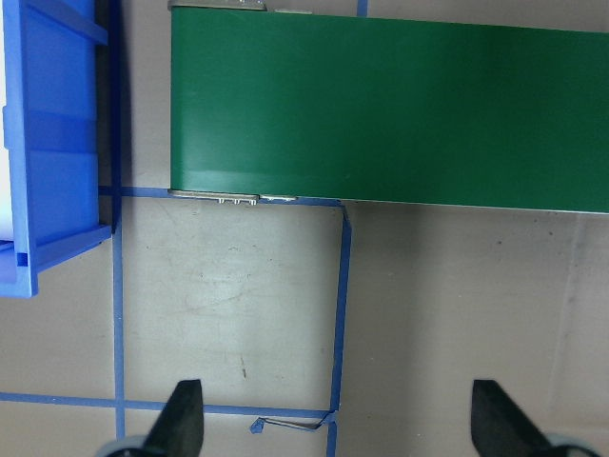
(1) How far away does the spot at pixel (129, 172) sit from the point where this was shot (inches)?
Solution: Around 17.6 in
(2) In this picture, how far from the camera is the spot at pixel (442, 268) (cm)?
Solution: Around 46.4 cm
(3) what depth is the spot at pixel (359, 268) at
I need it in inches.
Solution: Around 18.3 in
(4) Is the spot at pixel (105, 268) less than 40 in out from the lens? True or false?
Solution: True
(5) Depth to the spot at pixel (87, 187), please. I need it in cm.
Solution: Around 42.3 cm
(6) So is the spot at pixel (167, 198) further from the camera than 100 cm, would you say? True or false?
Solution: False
